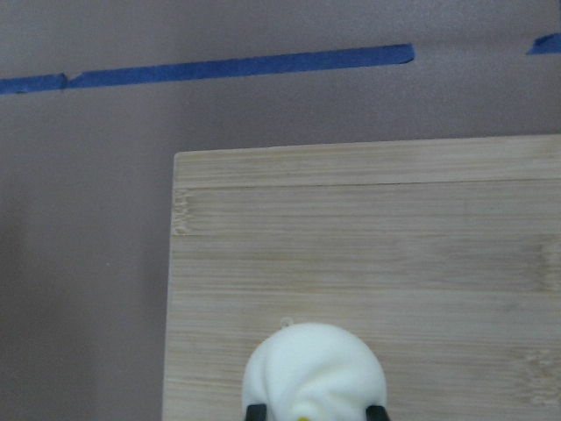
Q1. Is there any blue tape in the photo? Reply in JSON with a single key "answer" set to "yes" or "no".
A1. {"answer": "yes"}

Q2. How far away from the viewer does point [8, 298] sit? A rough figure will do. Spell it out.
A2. two hundred twenty-eight millimetres

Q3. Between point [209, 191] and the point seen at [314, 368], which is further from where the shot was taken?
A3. point [209, 191]

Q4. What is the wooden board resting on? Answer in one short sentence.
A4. The wooden board is resting on a plain grey surface.

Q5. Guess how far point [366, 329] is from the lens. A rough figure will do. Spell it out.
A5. one hundred seventy-four millimetres

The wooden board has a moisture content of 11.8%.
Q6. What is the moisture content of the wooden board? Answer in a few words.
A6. 11.8%

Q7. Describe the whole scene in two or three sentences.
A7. A light wooden board with visible grain lies on a grey surface, with strips of blue tape running across the surface beyond it. A rounded white object is at the bottom of the view, in front of the board. The picture is somewhat blurry.

